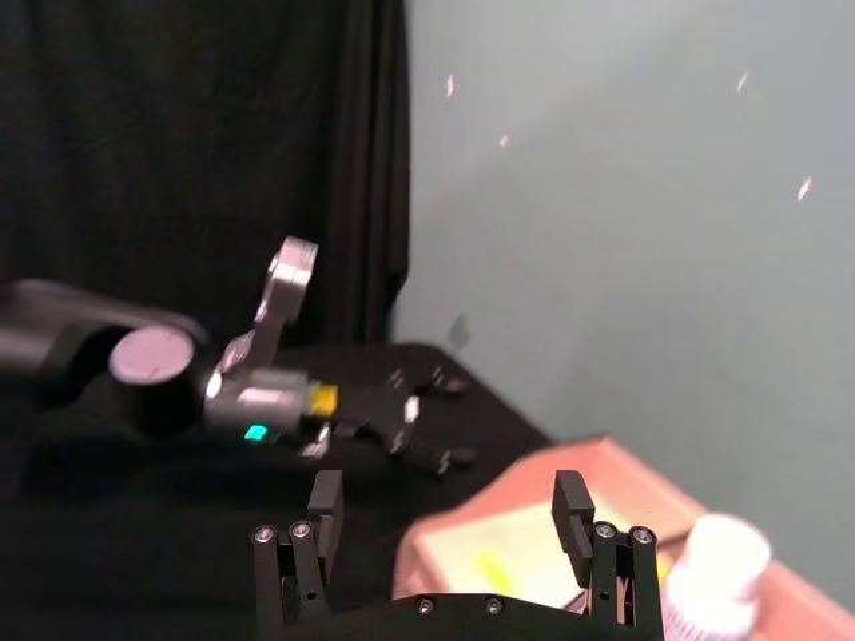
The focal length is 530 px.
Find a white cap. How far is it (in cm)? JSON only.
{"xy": [728, 553], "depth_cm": 25.8}
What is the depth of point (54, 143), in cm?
77.4
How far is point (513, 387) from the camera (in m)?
0.80
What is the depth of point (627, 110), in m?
0.58
